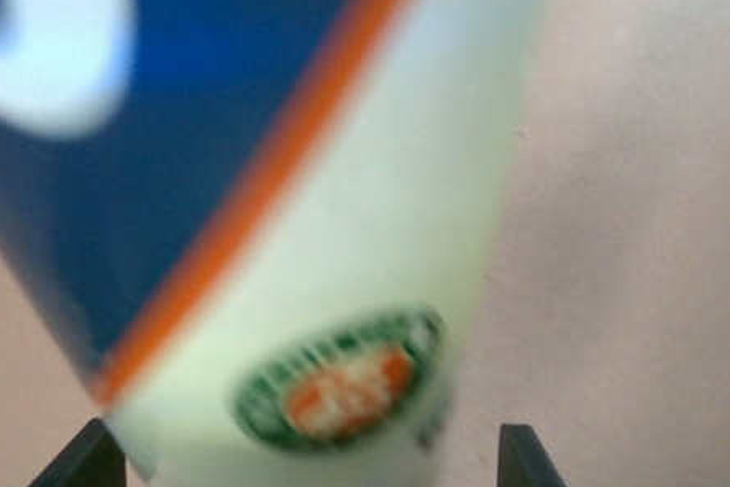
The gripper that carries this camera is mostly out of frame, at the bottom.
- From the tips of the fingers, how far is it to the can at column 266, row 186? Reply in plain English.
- The gap from the gripper tips to the can at column 266, row 186 is around 122 millimetres.
